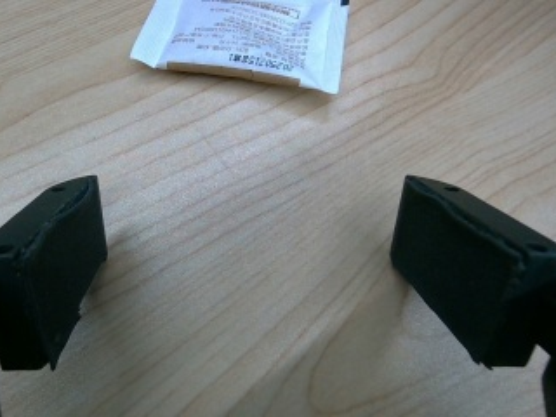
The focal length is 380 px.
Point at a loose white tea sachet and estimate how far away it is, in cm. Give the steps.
Position in the image: (247, 42)
Edges: (147, 21), (343, 47)
Apparent size = √((343 - 147)² + (47 - 21)²) = 198 px
Real size ≈ 6.9 cm
Depth = focal length × real size / apparent size = 380 × 6.9 / 198 = 13.2 cm
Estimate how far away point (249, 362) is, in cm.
9.2
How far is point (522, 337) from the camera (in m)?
0.063
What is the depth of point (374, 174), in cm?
11.4
